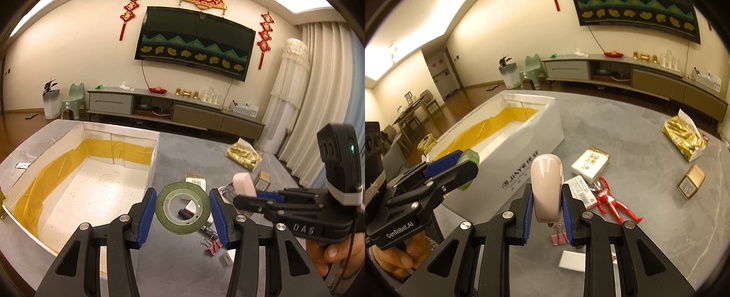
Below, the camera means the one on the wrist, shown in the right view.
I'm about to grab the pale pink stapler at pixel [546, 189]. How wide is it?
23mm
Is the white card pack at pixel [582, 189] nearer to the camera than the pink binder clip at pixel [560, 237], or the other way round?
the pink binder clip
Of the two, the pale pink stapler at pixel [546, 189] and the gold-and-white packet at pixel [591, 162], which is closest to the camera?
the pale pink stapler
Depth to the white eraser at pixel [574, 261], please.
157mm
